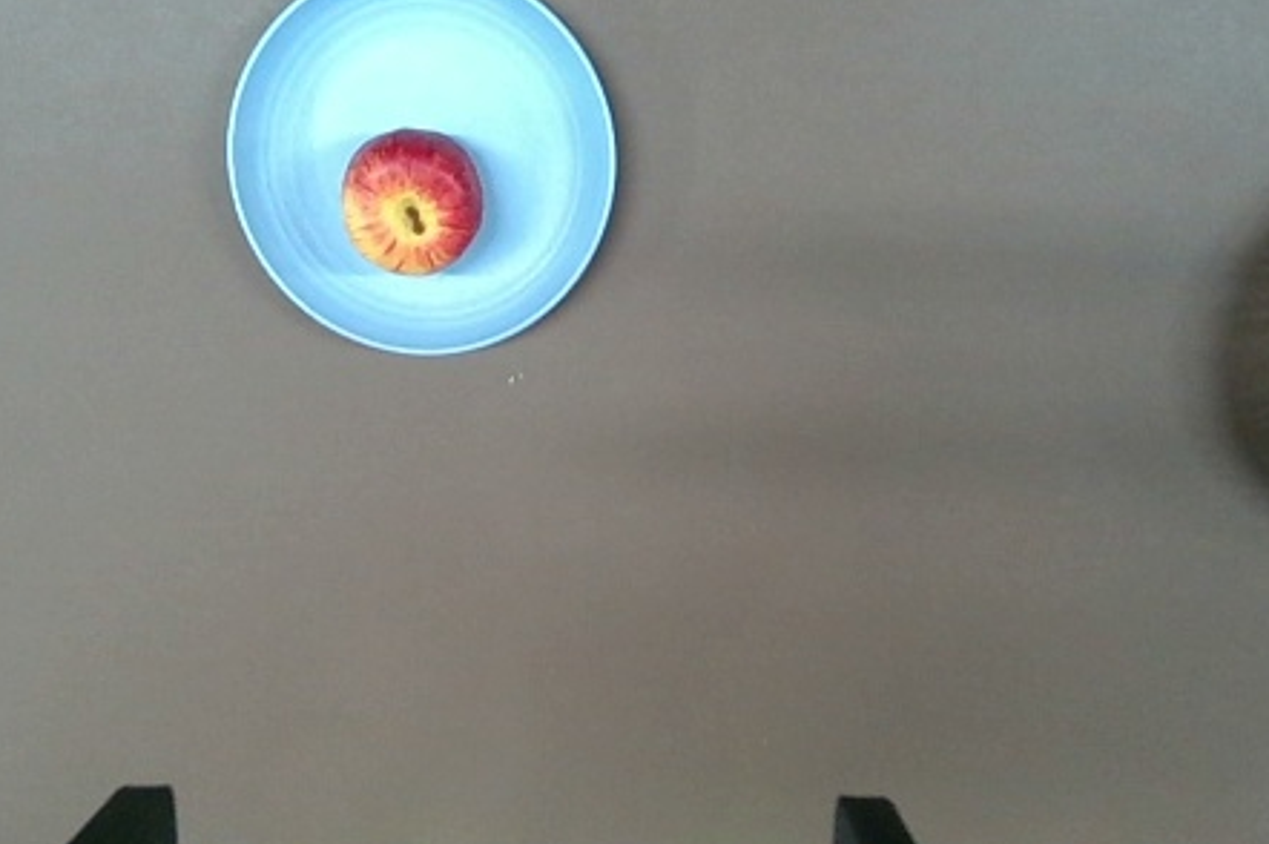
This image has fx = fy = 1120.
If the blue plate at column 400, row 41 and the apple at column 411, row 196 were moved into a crowded drawer, which would need the smaller clear patch, the apple or the blue plate at column 400, row 41?
Options: the apple | the blue plate
the apple
To slide the apple toward the centre of the photo, which side of it should you push on, right or left?
Options: left | right
left
After a horizontal flip (left swapped with right), which half of the image would the apple be in, left or right?
Options: right | left
right
At the same range, which of the blue plate at column 400, row 41 or the apple would return more points to a depth camera?
Options: the apple | the blue plate
the blue plate
On a centred gripper, which side is a bumper pad against the blue plate at column 400, row 41 least needed, left or right?
Options: left | right
right
